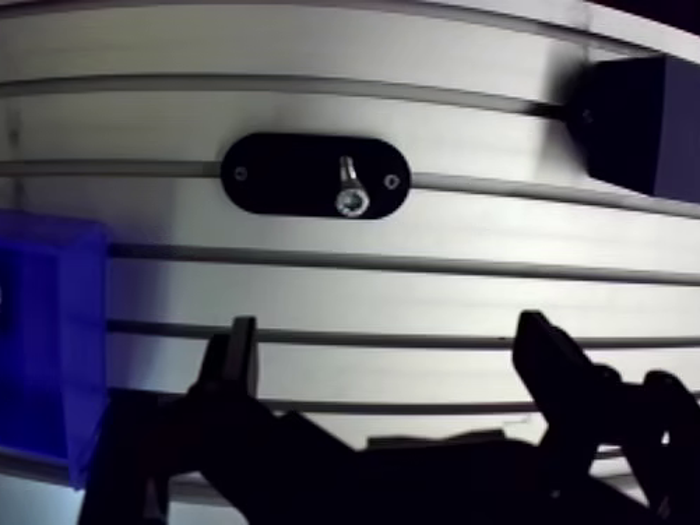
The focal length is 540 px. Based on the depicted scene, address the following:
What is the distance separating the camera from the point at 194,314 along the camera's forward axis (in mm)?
316

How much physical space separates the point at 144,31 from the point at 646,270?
36.2 centimetres

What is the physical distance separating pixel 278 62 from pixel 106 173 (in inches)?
4.74

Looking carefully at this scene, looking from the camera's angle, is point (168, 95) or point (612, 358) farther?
point (612, 358)

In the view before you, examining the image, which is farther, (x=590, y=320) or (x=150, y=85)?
(x=590, y=320)

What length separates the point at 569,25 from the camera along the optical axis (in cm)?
28.6

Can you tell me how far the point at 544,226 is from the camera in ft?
1.05

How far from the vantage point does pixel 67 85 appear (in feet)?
0.90

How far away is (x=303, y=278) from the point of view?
0.32 meters

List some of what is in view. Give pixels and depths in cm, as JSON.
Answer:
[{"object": "black oval plate", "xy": [263, 175], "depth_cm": 28.4}, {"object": "dark cube", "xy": [655, 124], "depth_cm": 24.0}, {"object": "silver bolt", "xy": [345, 189], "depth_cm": 24.8}]

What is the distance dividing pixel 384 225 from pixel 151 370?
174mm

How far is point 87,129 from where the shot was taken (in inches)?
10.96

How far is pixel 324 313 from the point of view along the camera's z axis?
1.059 feet

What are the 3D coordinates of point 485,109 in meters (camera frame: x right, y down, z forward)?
(0.081, -0.089, 0.300)

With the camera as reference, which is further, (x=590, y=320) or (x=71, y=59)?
(x=590, y=320)

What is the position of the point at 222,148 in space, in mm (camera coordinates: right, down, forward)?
(-70, -64, 290)

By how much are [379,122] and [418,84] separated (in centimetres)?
3.1

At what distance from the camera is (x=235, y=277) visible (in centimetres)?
31.2
